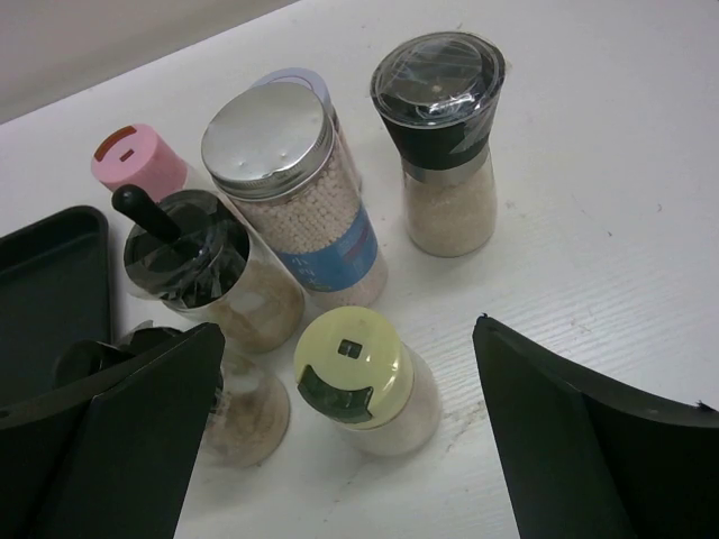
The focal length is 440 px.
Could you work out the distance between the spot at pixel [221, 440] and the spot at pixel [73, 327]?
A. 212 mm B. 132 mm C. 550 mm D. 342 mm
A.
Out of the spot at pixel [242, 35] and the spot at pixel [73, 327], which one is the farther away?
A. the spot at pixel [73, 327] B. the spot at pixel [242, 35]
B.
How far is the spot at pixel [355, 210] from me, looking through this camera?
A. 365 mm B. 578 mm C. 230 mm
C.
Measured from the camera, is the spot at pixel [449, 520] farther than the spot at pixel [120, 455]?
A. Yes B. No
A.
What is the distance between the camera and the spot at pixel [129, 343]?
A. 135 mm B. 202 mm
B.
If you stretched a string from the spot at pixel [449, 520] straight to the spot at pixel [120, 455], how long would it be?
A. 310 mm B. 204 mm C. 471 mm
B.
Estimate depth: the spot at pixel [221, 440].
A. 228 mm B. 126 mm
A.
